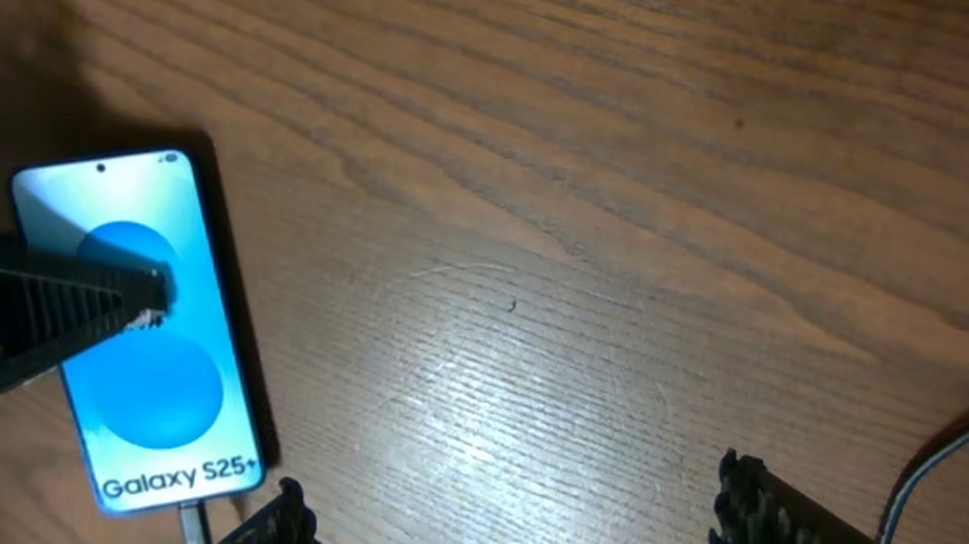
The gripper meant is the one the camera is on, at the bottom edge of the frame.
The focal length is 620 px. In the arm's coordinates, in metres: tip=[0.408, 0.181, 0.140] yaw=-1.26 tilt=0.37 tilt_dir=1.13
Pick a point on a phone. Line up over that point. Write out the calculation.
Phone: at (111, 209)
Spot straight below the gripper: (606, 331)
Offset right in the image ≈ -0.206 m
Offset up in the image ≈ 0.043 m
Image right, in the arm's axes = (cos(yaw), sin(yaw)) = (cos(-1.26), sin(-1.26)) = (0.306, -0.952)
Image up, in the arm's axes = (-sin(yaw), cos(yaw)) = (0.952, 0.306)
Move = offset right × image right + offset up × image up = -0.206 × (0.306, -0.952) + 0.043 × (0.952, 0.306) = (-0.022, 0.209) m
Goal = tip + move = (0.408, 0.181) + (-0.022, 0.209) = (0.386, 0.390) m
Distance to move = √((-0.022)² + 0.209²) = 0.210 m
Lined up before the move (within 0.02 m)? 0.210 ≥ 0.02, so no
